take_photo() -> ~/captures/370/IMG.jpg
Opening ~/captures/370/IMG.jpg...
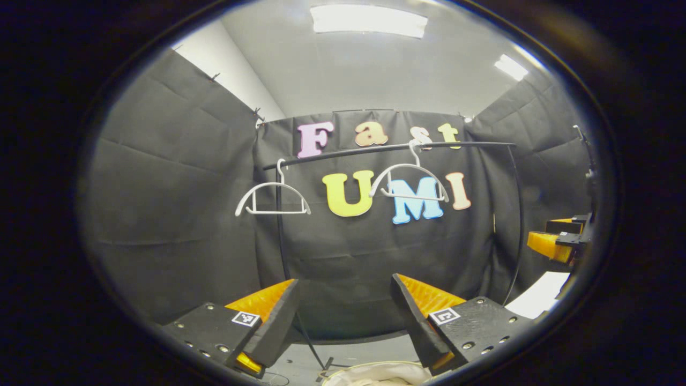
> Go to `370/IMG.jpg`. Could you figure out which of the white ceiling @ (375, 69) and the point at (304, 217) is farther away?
The white ceiling @ (375, 69), it's more distant.
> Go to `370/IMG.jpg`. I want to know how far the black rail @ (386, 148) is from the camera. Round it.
Looks like 52 centimetres.
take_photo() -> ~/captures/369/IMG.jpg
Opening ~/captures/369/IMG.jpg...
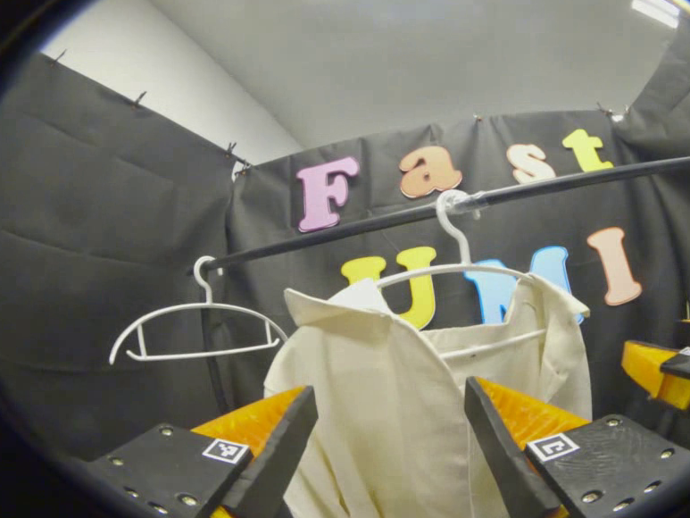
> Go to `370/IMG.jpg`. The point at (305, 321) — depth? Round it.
84 centimetres from the camera.
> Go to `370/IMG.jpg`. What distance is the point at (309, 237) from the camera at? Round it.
Depth: 99 centimetres.
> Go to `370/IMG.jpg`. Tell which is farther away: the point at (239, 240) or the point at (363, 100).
The point at (363, 100).
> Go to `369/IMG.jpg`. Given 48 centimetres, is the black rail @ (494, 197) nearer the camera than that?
Yes.
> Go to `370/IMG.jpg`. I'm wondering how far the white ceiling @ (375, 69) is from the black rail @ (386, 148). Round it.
roughly 223 centimetres
